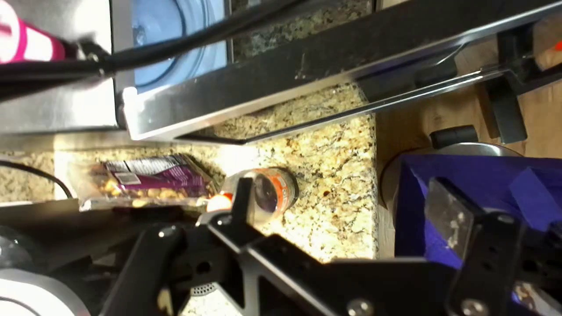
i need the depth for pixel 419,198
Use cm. 53.5 cm.
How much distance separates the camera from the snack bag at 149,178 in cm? 45.5 cm.
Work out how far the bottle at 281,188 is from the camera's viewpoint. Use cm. 41.7 cm.
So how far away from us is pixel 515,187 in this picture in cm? 42.6 cm.
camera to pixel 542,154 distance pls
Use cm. 112.0 cm.
